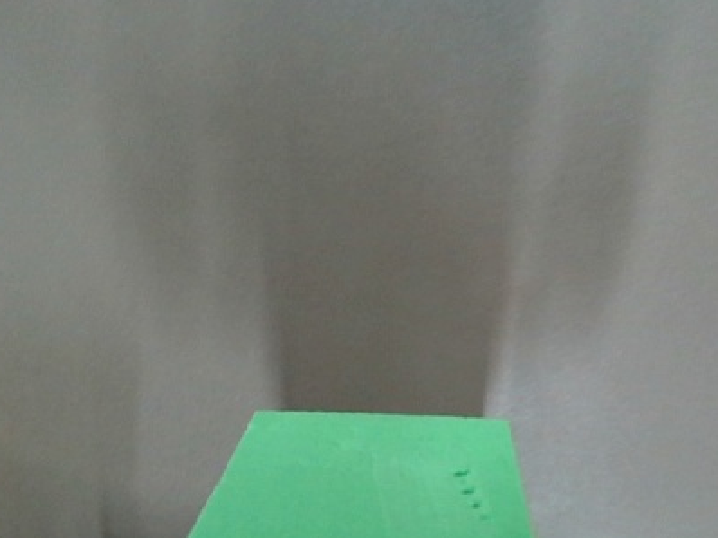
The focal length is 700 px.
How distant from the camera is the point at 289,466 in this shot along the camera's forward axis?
0.451ft

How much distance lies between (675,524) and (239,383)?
143mm

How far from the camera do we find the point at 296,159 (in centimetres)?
20.1

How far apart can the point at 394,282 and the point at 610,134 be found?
0.236 ft

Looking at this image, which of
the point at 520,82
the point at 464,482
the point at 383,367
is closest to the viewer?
the point at 464,482

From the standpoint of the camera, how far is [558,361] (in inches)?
7.90

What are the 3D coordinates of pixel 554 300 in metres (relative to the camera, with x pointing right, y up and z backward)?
(0.056, -0.009, -0.198)

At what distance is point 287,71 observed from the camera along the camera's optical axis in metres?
0.197

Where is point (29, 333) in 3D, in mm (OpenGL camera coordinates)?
(-101, -20, -223)

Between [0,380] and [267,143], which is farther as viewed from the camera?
[0,380]

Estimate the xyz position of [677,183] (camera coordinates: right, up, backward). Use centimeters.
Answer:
(8.7, 2.3, -18.7)

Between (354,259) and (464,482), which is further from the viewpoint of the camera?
(354,259)

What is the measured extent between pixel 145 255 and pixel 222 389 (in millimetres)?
46

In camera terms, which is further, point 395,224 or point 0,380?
point 0,380

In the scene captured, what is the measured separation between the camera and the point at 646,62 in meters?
0.183

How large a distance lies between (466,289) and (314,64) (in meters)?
0.074

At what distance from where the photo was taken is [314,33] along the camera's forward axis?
194 millimetres

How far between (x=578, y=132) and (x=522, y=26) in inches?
1.23

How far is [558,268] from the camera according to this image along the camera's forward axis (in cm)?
19.6

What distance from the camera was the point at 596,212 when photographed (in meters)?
0.192

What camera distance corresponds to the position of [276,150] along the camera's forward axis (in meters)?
0.201

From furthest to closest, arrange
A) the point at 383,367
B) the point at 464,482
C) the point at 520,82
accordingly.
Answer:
the point at 383,367 → the point at 520,82 → the point at 464,482

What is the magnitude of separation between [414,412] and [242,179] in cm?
8.5
